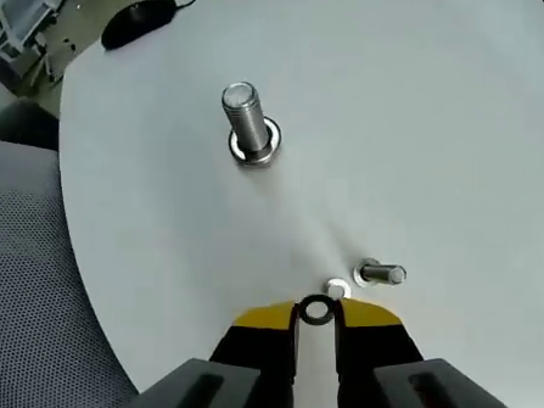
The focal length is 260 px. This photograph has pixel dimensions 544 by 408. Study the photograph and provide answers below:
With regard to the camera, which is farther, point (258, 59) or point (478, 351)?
point (258, 59)

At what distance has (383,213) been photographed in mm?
168

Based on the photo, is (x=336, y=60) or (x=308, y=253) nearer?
(x=308, y=253)

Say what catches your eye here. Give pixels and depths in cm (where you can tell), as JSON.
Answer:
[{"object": "stud", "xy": [247, 124], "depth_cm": 13.3}, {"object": "small bolt", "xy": [380, 274]}, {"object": "mouse", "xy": [138, 21], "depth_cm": 22.9}, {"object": "bench", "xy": [448, 117], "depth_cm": 17.7}]

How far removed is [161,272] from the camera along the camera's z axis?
0.177 m

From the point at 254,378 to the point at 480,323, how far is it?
19.3 centimetres

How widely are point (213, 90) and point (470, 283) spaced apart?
268 mm

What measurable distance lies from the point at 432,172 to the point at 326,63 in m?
0.132

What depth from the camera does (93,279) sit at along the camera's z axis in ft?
0.596

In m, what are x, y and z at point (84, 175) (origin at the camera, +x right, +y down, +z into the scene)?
(-0.191, -0.023, 0.206)

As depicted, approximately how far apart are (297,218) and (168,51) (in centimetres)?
22.7

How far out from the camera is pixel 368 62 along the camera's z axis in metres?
0.197

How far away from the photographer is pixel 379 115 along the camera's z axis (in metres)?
0.184

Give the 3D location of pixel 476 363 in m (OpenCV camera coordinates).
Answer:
(0.161, 0.140, 0.129)

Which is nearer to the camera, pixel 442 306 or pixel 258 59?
pixel 442 306

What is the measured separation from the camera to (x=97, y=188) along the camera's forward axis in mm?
200

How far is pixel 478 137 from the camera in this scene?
0.169 m

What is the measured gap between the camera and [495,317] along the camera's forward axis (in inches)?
5.32
